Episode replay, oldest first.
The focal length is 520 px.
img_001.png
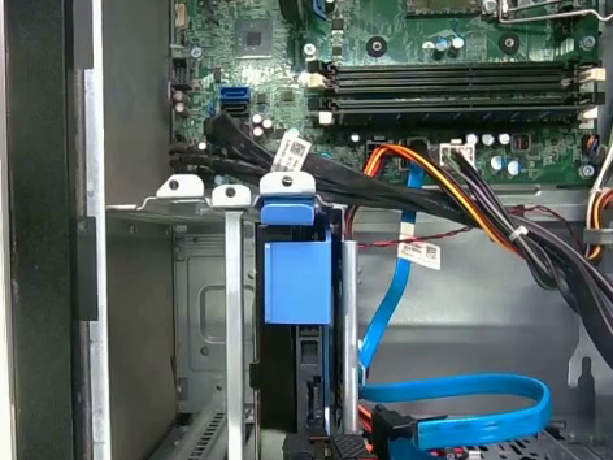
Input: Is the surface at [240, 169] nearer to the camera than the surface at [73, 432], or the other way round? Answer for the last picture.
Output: the surface at [73, 432]
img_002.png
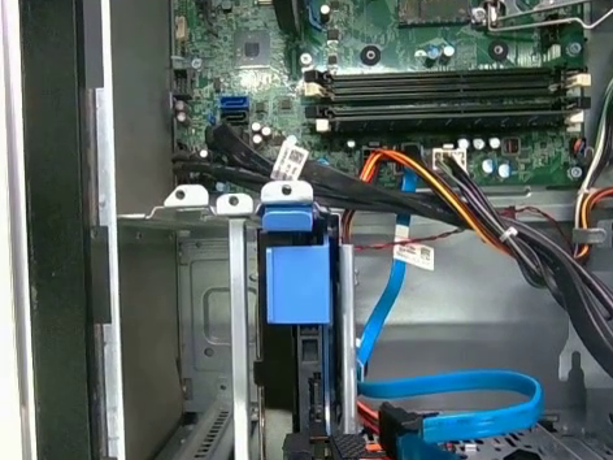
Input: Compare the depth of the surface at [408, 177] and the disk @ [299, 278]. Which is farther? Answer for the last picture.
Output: the surface at [408, 177]
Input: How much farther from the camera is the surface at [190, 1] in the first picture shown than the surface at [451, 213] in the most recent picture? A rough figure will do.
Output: 4 centimetres
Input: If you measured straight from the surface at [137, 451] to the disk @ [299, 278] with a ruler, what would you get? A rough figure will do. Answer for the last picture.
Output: 12 centimetres
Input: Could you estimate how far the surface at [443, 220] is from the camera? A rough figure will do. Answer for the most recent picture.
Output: 27 centimetres
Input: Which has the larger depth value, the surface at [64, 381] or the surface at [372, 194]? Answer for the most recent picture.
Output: the surface at [372, 194]
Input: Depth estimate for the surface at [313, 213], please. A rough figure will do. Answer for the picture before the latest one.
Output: 16 centimetres
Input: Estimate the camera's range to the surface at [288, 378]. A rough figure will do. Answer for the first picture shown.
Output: 17 centimetres
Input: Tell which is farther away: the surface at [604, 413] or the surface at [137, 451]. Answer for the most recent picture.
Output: the surface at [604, 413]
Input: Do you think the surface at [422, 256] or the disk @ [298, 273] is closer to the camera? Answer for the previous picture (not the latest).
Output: the disk @ [298, 273]
